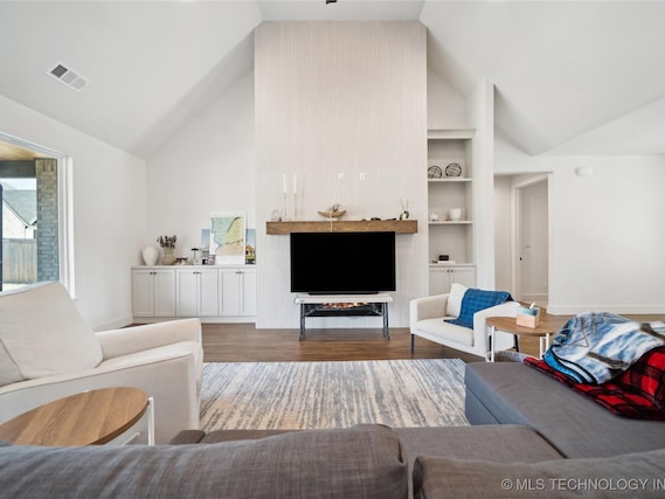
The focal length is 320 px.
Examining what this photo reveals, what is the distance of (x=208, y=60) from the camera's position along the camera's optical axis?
4.29m

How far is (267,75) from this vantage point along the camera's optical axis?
4493 mm

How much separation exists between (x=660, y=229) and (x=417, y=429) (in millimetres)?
6304

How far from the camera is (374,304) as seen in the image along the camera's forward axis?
14.3ft

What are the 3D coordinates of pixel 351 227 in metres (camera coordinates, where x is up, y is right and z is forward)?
(0.30, 0.26, 4.30)

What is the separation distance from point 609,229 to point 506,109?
266 cm

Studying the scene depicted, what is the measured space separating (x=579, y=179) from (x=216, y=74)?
584cm

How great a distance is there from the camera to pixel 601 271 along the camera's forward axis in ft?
16.7

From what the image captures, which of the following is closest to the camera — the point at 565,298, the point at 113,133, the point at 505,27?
the point at 505,27

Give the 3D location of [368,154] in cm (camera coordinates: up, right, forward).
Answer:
(132, 51, 449)

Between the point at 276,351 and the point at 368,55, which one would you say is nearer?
the point at 276,351

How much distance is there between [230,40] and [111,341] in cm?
396

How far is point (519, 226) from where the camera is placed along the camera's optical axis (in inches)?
256

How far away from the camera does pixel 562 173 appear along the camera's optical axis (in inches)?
203

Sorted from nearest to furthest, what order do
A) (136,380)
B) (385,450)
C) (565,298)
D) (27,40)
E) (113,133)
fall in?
1. (385,450)
2. (136,380)
3. (27,40)
4. (113,133)
5. (565,298)

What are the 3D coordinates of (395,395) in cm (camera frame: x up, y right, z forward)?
(-113, 49, 248)

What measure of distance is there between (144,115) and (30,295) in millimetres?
3519

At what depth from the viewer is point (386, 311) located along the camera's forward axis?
409cm

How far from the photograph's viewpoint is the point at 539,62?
3.56 m

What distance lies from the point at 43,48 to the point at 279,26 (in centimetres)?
272

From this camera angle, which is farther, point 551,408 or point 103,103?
point 103,103

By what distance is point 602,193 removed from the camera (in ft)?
16.8

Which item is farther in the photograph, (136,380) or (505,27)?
(505,27)
